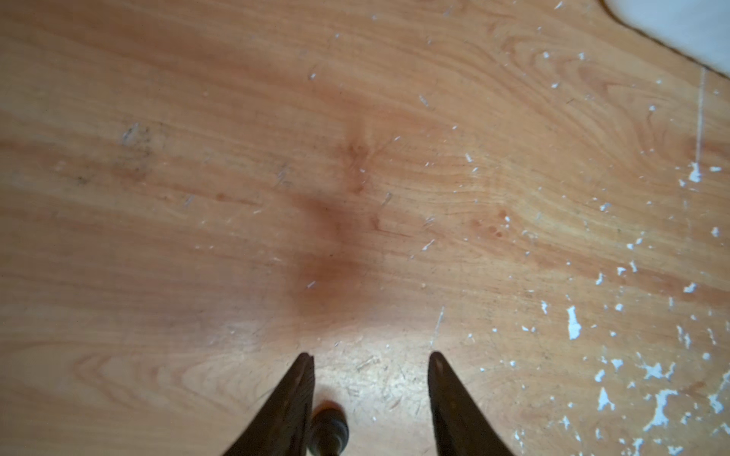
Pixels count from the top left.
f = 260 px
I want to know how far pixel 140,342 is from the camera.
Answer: Estimated at 11.7 cm.
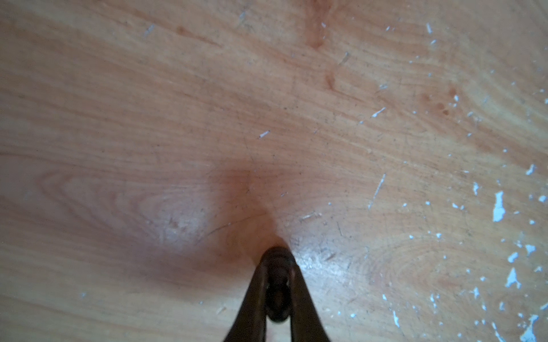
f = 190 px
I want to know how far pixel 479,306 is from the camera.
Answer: Estimated at 13.6 cm.
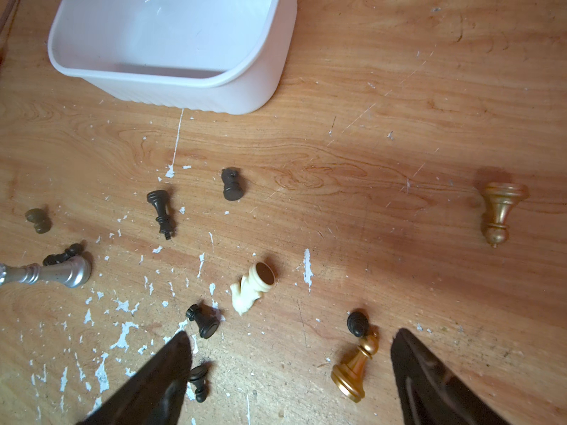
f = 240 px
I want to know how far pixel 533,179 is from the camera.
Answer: Estimated at 16.8 cm.
